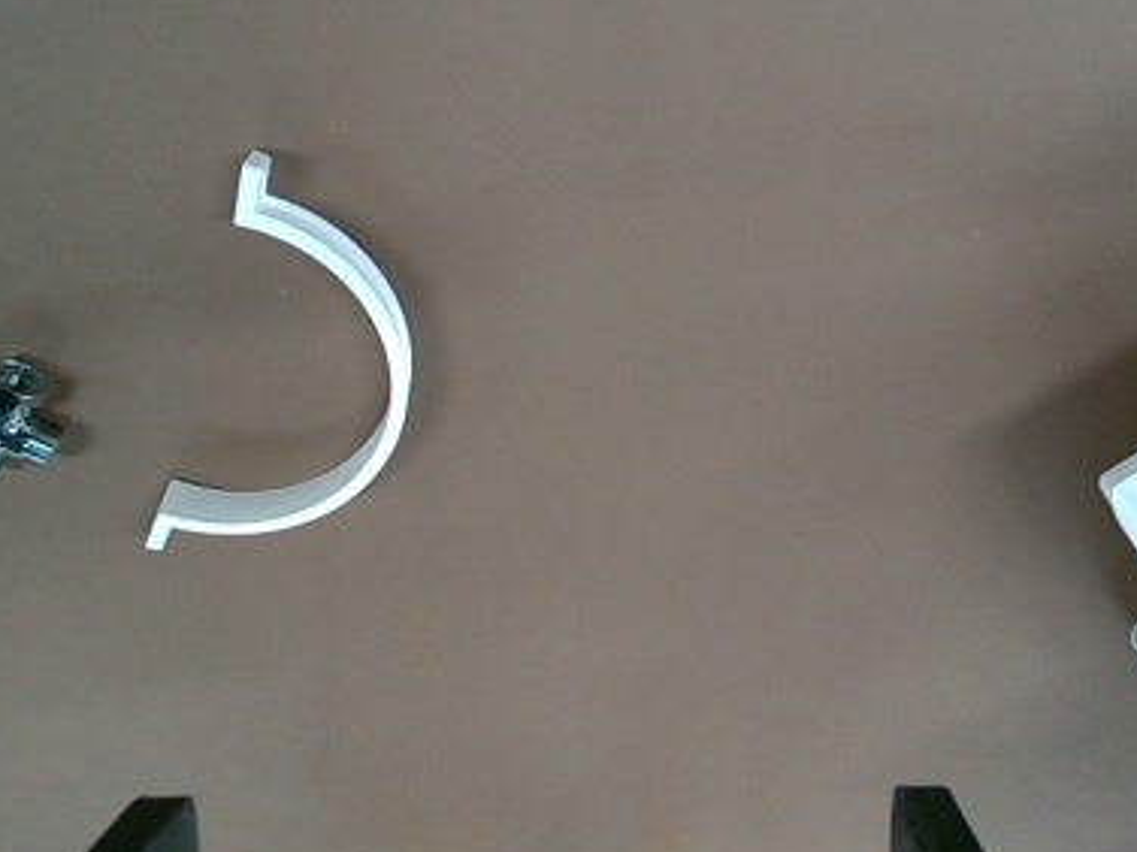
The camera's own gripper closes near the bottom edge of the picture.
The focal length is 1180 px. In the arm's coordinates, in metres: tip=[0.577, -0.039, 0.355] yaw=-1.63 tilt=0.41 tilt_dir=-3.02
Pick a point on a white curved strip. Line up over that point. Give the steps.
White curved strip: pixel (204, 512)
Spot straight below the gripper: (526, 120)
Gap right in the picture ~ -0.157 m
Gap up in the picture ~ -0.169 m
Picture right, in the arm's axes = (cos(yaw), sin(yaw)) = (cos(-1.63), sin(-1.63)) = (-0.059, -0.998)
Picture up, in the arm's axes = (-sin(yaw), cos(yaw)) = (0.998, -0.059)
Move = gap right * picture right + gap up * picture up = -0.157 * (-0.059, -0.998) + (-0.169) * (0.998, -0.059) = (-0.159, 0.167) m
Target = tip + move = (0.577, -0.039) + (-0.159, 0.167) = (0.418, 0.128) m
Length of the move = sqrt((-0.159)**2 + 0.167**2) = 0.231 m
Already lined up (within 0.02 m)? 0.231 >= 0.02, so no
